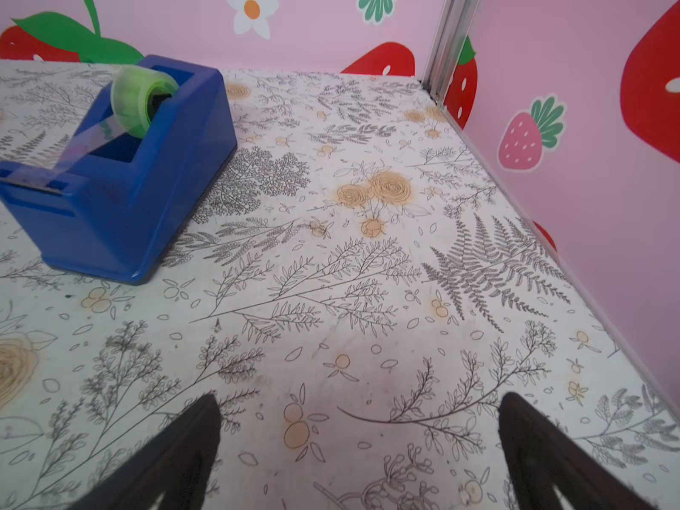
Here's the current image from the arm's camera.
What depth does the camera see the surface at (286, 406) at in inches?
6.3 inches
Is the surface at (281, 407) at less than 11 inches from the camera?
yes
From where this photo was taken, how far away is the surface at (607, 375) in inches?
7.3 inches
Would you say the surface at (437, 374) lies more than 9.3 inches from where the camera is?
no
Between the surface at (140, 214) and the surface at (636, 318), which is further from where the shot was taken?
the surface at (636, 318)
